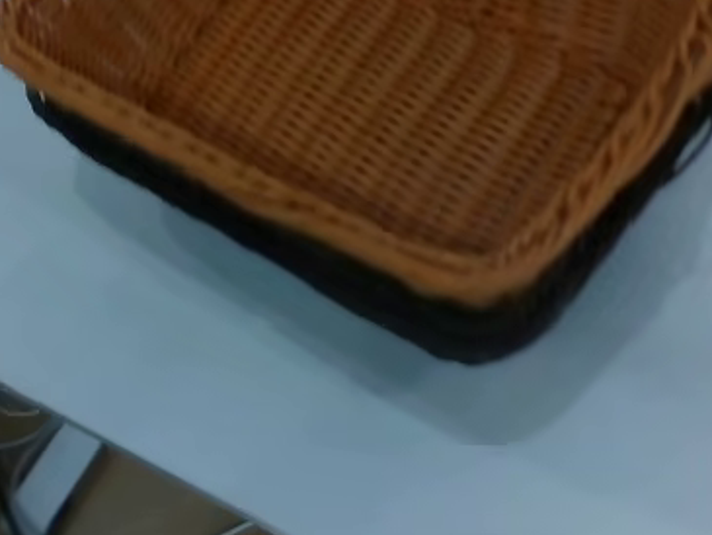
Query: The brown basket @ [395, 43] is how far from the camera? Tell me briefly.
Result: Seen from the camera, the brown basket @ [395, 43] lies at a depth of 24.3 in.
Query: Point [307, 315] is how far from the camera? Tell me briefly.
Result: Seen from the camera, point [307, 315] lies at a depth of 23.7 in.
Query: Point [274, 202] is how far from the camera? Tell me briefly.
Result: Seen from the camera, point [274, 202] lies at a depth of 18.9 in.
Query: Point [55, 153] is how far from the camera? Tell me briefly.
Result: Seen from the camera, point [55, 153] lies at a depth of 26.8 in.
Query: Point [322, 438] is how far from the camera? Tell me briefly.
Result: Seen from the camera, point [322, 438] lies at a depth of 22.4 in.
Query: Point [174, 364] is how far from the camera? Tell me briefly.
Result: Seen from the camera, point [174, 364] lies at a depth of 23.7 in.
